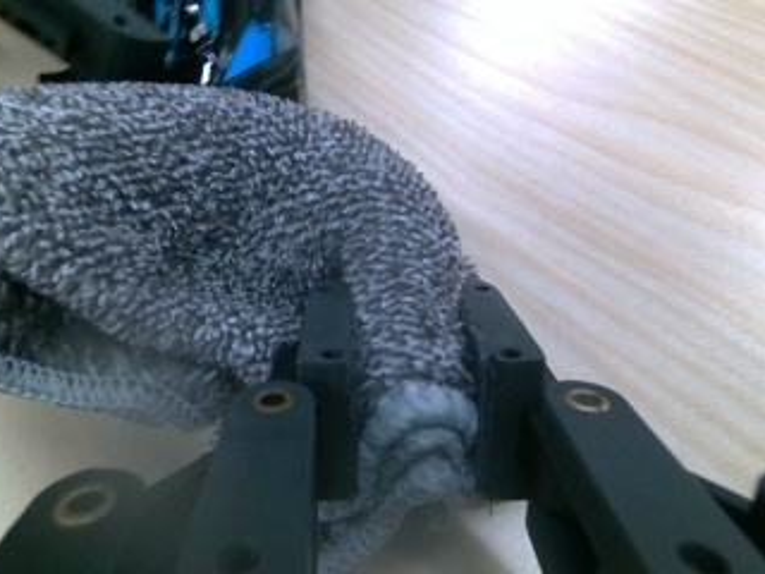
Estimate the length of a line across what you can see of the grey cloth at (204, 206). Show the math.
Physical size ~ 6.0 cm
Edge pixels: (111, 409), (256, 94)
Size in the image = sqrt((256 - 111)**2 + (409 - 94)**2) = 347 px
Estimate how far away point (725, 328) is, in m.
0.125
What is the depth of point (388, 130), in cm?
16.3
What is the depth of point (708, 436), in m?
0.113
